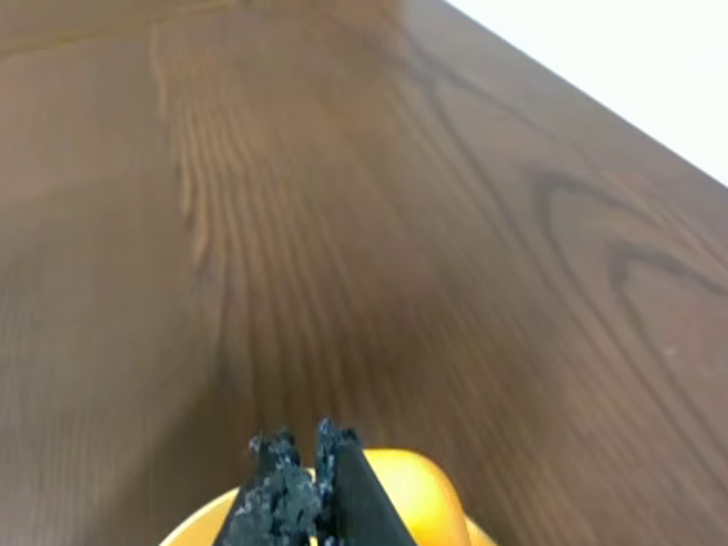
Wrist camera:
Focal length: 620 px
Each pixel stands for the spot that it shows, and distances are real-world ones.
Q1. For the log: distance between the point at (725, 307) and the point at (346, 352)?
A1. 8.1 in

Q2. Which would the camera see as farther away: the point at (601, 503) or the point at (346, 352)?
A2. The point at (346, 352)

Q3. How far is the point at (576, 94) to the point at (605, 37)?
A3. 2.0 in

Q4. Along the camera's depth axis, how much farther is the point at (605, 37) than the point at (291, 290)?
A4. 5.1 in

